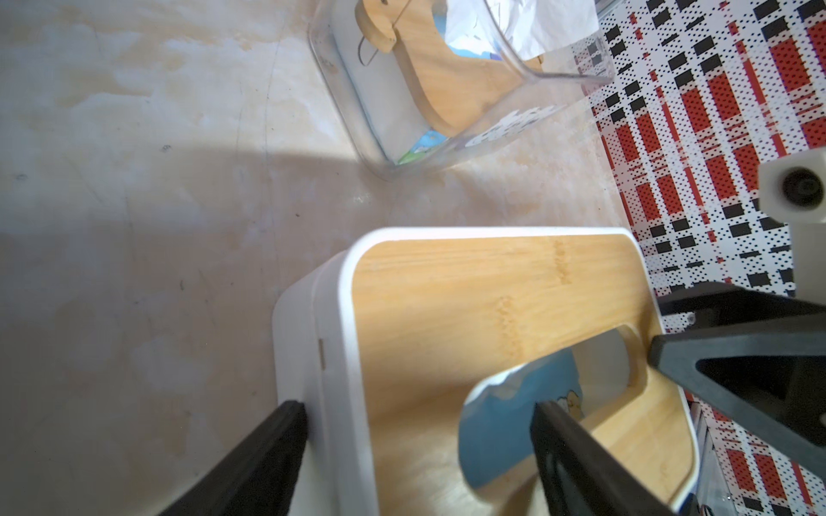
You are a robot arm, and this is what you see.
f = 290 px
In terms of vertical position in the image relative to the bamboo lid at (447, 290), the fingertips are further down.
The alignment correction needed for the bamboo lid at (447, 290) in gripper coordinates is 1 cm to the right and 4 cm up.
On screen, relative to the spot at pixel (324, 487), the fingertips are higher.
